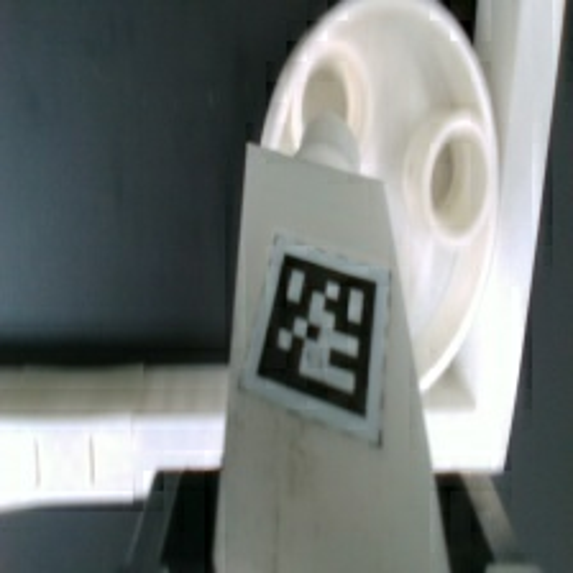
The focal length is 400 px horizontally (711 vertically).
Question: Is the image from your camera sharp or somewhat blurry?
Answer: The image is somewhat blurry and low in detail.

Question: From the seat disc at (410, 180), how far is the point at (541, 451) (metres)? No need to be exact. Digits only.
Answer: 0.13

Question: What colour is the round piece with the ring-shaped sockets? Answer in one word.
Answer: White

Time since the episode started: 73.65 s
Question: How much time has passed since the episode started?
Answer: 73.65 seconds

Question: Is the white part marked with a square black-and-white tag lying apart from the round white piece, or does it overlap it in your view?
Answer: It overlaps the round white piece in the view.

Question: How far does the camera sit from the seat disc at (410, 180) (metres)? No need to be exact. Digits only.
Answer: 0.18

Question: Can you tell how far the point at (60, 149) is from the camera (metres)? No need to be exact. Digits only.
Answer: 0.17

